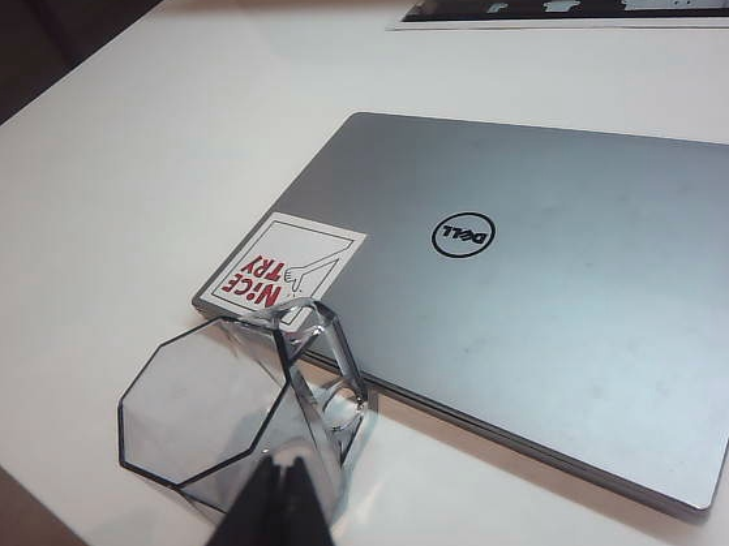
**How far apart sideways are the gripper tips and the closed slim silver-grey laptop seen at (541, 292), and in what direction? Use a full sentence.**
For the fingers to line up with the closed slim silver-grey laptop seen at (541, 292), the hand should shift 4.6 inches right.

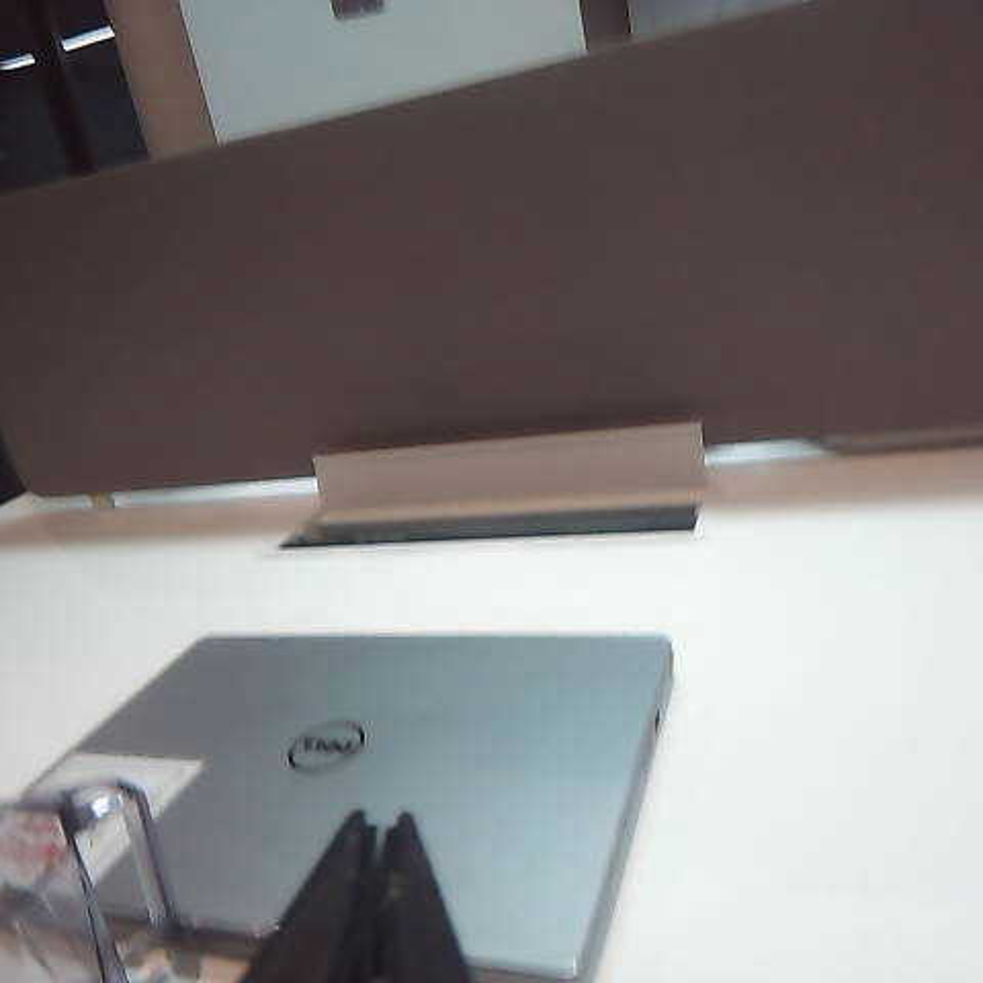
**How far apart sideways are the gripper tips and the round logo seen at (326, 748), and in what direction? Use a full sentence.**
For the fingers to line up with the round logo seen at (326, 748), the hand should shift 2.8 inches left.

